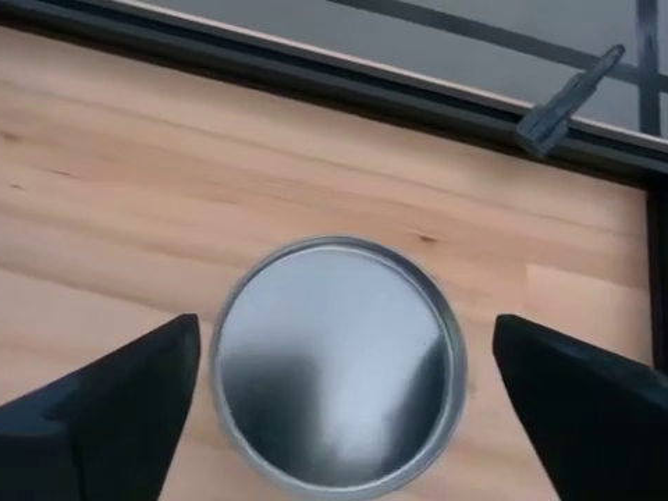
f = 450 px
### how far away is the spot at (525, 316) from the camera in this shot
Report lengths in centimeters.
24.0 centimeters

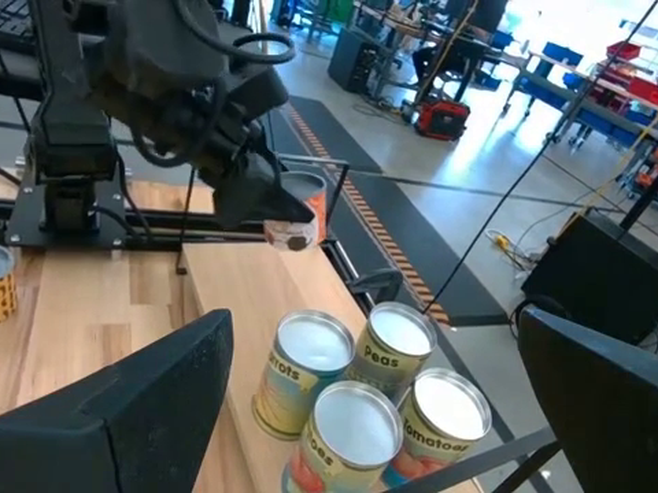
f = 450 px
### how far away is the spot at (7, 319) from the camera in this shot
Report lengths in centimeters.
46.0 centimeters

